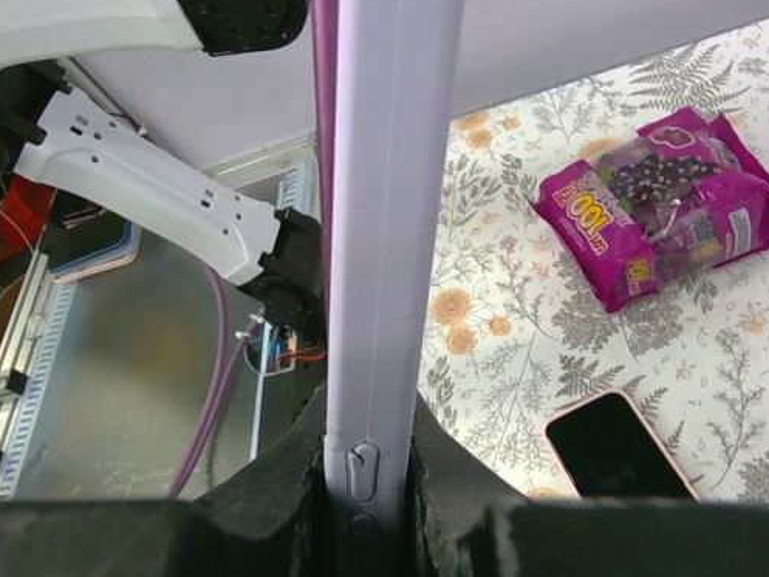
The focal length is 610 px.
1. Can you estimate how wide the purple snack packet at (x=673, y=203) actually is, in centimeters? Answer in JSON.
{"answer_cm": 16.2}
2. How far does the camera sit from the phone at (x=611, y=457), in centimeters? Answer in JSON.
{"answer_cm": 46.1}
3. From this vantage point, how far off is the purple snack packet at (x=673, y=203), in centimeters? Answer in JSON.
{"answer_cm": 47.1}
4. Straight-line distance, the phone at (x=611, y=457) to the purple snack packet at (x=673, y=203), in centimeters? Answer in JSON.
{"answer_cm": 20.3}
